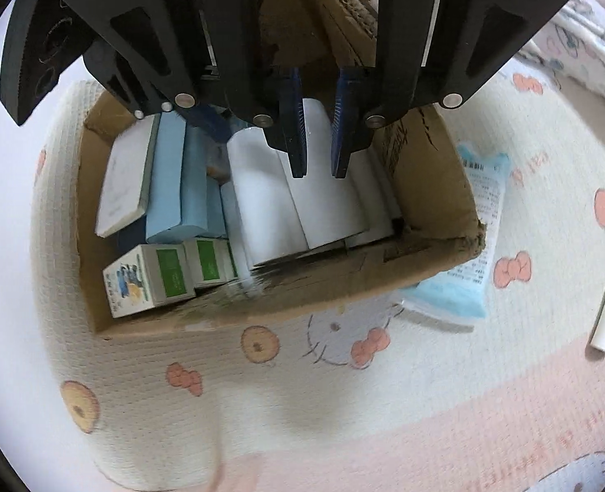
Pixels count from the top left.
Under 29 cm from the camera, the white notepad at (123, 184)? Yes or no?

Yes.

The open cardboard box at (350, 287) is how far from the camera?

Close to 9.6 cm.

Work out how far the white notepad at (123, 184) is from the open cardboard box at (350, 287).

About 22.2 cm apart.

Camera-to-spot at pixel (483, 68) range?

It's roughly 4.5 cm from the lens.

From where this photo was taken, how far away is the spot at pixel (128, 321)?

Its depth is about 17.2 cm.

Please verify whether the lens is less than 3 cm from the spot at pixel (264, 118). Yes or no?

No.

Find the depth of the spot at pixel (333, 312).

The camera is 28.2 cm from the spot at pixel (333, 312).

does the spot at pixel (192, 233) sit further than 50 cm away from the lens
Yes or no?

No.

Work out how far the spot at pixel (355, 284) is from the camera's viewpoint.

Around 9.7 cm.

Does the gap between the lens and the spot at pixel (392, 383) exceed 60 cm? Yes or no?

No.

